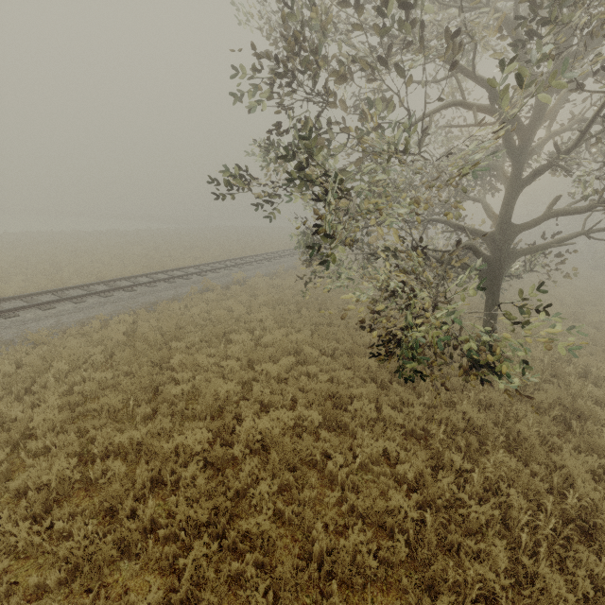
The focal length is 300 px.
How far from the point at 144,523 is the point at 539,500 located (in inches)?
267

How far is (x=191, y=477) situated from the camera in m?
5.38

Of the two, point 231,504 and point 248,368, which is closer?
point 231,504

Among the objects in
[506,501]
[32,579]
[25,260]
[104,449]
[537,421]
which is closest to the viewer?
[32,579]

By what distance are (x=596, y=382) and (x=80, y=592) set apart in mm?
13322

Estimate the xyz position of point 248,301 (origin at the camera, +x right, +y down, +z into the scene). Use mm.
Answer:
(-2676, -70, 14891)

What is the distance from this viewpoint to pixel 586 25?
4.39m

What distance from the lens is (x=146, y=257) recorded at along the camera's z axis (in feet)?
79.0

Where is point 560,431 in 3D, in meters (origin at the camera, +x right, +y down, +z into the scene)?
(6.13, 3.07, 7.20)

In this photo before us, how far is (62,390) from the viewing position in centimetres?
755

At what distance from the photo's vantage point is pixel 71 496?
205 inches

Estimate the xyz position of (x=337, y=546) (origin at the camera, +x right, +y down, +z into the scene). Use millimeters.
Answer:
(482, 3414, 4227)

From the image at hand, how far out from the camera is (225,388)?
24.5 ft

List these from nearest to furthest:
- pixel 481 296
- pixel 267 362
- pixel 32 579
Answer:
pixel 32 579
pixel 267 362
pixel 481 296

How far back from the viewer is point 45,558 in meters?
4.34

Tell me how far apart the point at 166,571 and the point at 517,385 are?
265 inches

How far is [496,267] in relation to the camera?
9109 mm

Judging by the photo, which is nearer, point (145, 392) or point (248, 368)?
point (145, 392)

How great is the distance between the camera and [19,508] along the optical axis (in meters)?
4.55

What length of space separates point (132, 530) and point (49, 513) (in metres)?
1.85

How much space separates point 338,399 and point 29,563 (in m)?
6.11

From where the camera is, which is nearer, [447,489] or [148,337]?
[447,489]

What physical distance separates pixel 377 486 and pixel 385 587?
1.63 metres
